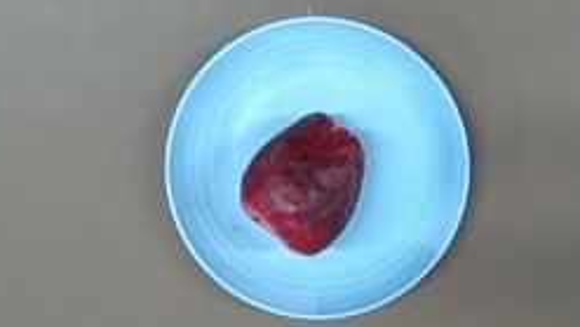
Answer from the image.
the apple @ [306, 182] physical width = 7 cm
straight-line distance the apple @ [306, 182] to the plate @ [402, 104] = 10 cm
